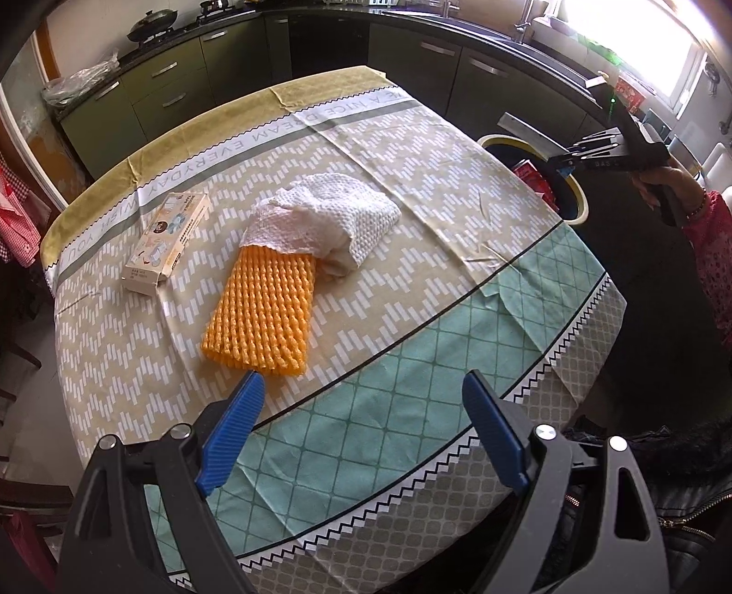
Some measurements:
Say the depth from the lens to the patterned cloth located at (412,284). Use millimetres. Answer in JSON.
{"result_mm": 230}
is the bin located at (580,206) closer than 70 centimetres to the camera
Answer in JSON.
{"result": true}
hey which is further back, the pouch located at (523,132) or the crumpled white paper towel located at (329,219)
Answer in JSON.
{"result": "pouch"}
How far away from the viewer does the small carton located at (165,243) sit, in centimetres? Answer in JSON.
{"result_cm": 21.9}
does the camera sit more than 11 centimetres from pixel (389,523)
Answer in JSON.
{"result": true}
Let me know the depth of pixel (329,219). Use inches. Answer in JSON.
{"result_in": 8.2}
